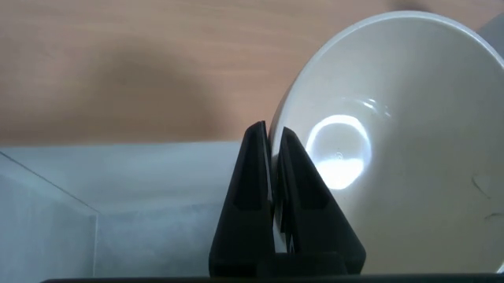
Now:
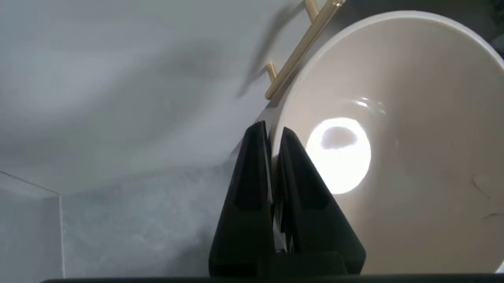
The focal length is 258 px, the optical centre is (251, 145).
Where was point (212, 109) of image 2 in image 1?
[213, 181]
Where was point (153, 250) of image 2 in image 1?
[161, 263]
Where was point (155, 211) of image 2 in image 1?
[165, 232]
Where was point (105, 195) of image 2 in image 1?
[130, 216]
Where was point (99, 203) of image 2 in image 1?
[125, 223]
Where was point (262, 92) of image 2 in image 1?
hidden
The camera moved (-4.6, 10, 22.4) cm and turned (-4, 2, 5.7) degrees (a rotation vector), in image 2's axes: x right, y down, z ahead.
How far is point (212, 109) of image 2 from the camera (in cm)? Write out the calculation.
Same point in image 1: (213, 181)
Lens distortion: small
Corrected for the turn = (213, 181) rotated by (4, -2, -5.7) degrees = (207, 167)
Parallax in y = 167 − 109 = 58 px
Pixels from centre = 167 − 145 = 22 px
Depth = (focal length × move down − pixels from centre × move ahead) ÷ parallax = (258 × 10 − 22 × 22.4) ÷ 58 = (2580 − 492.8) ÷ 58 = 2087.2 ÷ 58 = 36.0 cm
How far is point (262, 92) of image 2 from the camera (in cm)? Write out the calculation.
Same point in image 1: hidden, so can't triangulate
Depth by eye ≈ 36.7 cm
